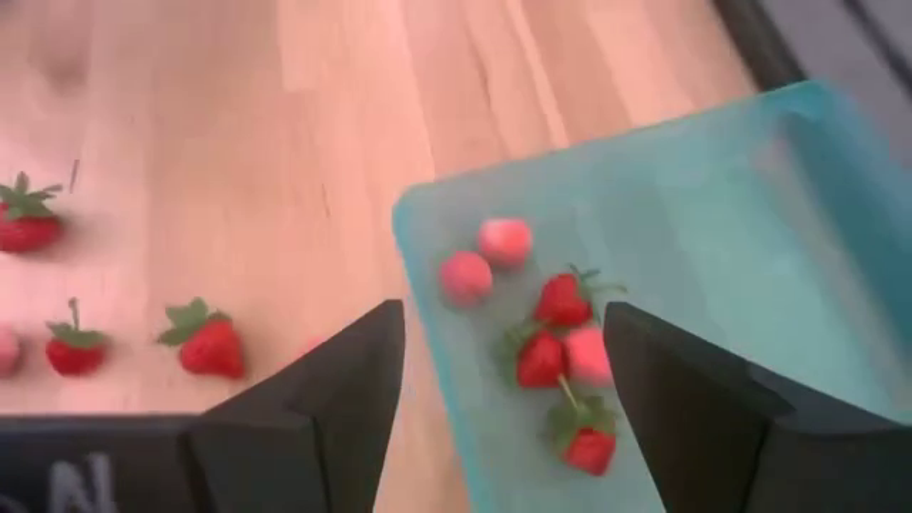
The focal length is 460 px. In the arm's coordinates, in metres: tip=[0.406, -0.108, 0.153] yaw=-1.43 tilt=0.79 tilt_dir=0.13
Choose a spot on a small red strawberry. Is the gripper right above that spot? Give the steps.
Small red strawberry: pixel (74, 349)
Going straight down, the gripper lands at: (471, 411)
Gap right in the picture ≈ -0.215 m
Gap up in the picture ≈ 0.029 m
Picture right, in the arm's axes = (cos(yaw), sin(yaw)) = (cos(-1.43), sin(-1.43)) = (0.140, -0.990)
Picture up, in the arm's axes = (-sin(yaw), cos(yaw)) = (0.990, 0.140)
Move = gap right × picture right + gap up × picture up = -0.215 × (0.140, -0.990) + 0.029 × (0.990, 0.140) = (-0.001, 0.217) m
Target = tip + move = (0.406, -0.108) + (-0.001, 0.217) = (0.405, 0.109) m
Length of the move = √((-0.001)² + 0.217²) = 0.217 m
Lined up (within 0.02 m)? 0.217 ≥ 0.02, so no
